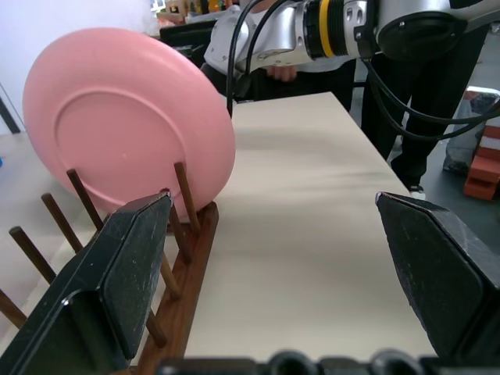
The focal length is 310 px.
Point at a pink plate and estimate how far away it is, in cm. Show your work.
Location: (129, 132)
Endpoints: (31, 68), (226, 180)
Span in pixels = √((226 − 31)² + (180 − 68)²) = 225 px
True span ≈ 18.9 cm
Distance from the camera = focal length × true span ÷ span in pixels = 310 × 18.9 ÷ 225 = 26.0 cm
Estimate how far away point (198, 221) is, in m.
0.336
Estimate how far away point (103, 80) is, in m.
0.239
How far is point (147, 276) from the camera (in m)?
0.079
